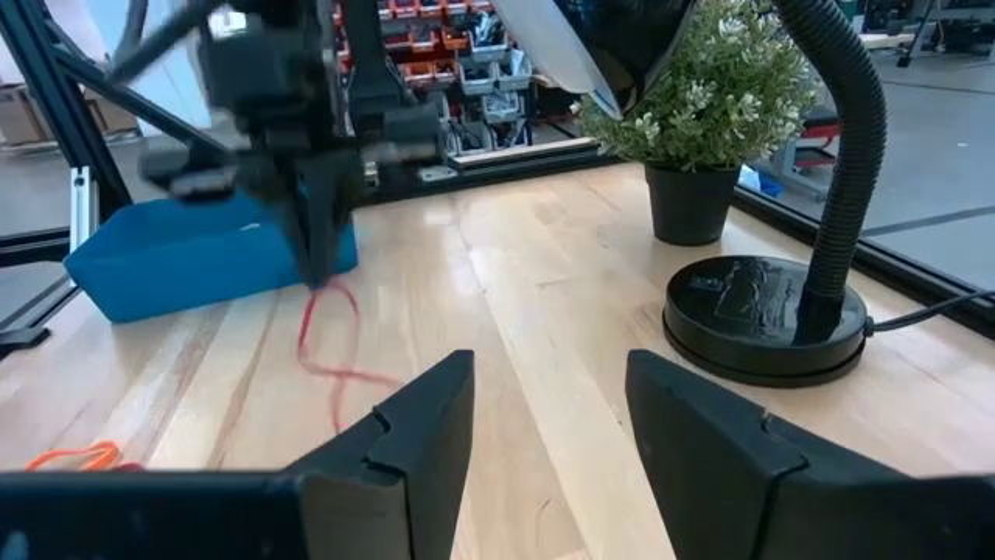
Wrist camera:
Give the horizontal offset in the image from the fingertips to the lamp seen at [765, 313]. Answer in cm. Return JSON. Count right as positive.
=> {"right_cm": 15.9}
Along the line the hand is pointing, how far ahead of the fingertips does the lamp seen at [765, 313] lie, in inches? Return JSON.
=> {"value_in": 7.8}
